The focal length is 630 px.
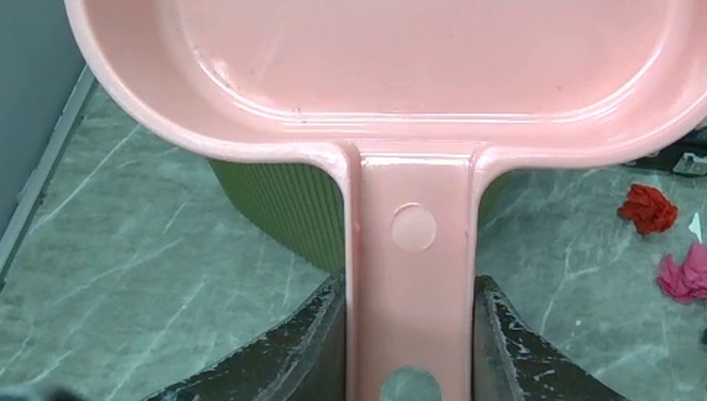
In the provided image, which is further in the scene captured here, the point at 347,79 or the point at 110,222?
the point at 110,222

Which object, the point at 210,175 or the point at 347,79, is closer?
the point at 347,79

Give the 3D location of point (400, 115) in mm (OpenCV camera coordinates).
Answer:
(11, -20, 147)

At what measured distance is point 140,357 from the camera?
17.33 inches

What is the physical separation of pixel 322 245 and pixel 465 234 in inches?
11.87

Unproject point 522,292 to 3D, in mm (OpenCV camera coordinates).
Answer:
(125, 68, 453)

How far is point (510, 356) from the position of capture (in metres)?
0.092

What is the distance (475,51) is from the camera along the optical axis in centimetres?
14.3

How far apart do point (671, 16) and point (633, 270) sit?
368 millimetres

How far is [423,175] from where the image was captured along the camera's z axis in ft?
0.403

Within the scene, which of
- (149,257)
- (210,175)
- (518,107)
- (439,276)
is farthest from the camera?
(210,175)

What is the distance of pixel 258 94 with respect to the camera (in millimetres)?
153

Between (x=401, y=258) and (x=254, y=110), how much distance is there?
5.4 centimetres

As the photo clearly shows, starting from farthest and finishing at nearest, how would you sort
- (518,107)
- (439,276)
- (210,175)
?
(210,175) > (518,107) > (439,276)

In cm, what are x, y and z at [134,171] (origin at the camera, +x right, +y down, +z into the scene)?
(-16.6, -2.2, 51.3)

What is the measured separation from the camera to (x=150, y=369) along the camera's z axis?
436 millimetres

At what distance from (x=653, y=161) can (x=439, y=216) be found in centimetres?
42.7

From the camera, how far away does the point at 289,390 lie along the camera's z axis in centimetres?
8.0

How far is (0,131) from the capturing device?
499 millimetres

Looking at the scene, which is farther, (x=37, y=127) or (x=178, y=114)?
(x=37, y=127)

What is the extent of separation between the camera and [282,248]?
0.476 m

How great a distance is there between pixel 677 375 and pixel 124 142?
0.456 meters

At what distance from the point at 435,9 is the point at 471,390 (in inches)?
3.69
